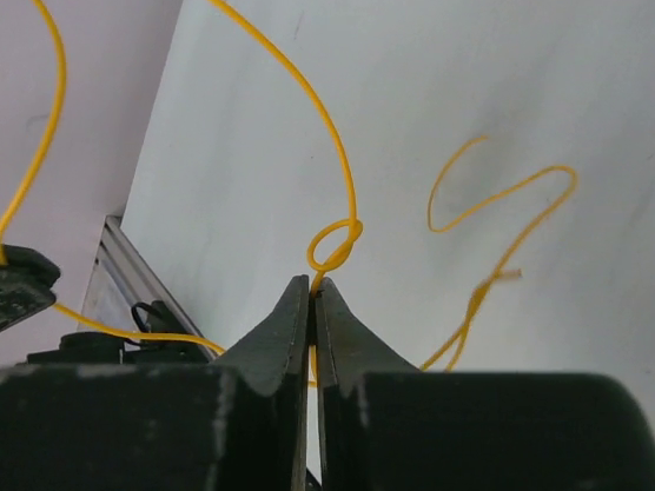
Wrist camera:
Depth reading at the spot at pixel <650, 243>? Reply in plain English. Answer: The depth of the spot at pixel <650, 243> is 21.7 cm.
Depth reading at the spot at pixel <595, 221>? Reply in plain English. Answer: The depth of the spot at pixel <595, 221> is 23.4 cm.
Depth reading at the spot at pixel <190, 284>? Reply in plain English. Answer: The depth of the spot at pixel <190, 284> is 50.0 cm.
Depth reading at the spot at pixel <154, 473>? Reply in plain English. Answer: The depth of the spot at pixel <154, 473> is 3.0 cm.
Depth reading at the spot at pixel <435, 476>? Reply in plain English. Answer: The depth of the spot at pixel <435, 476> is 3.0 cm.
Depth reading at the spot at pixel <604, 17>? Reply in plain English. Answer: The depth of the spot at pixel <604, 17> is 23.6 cm.
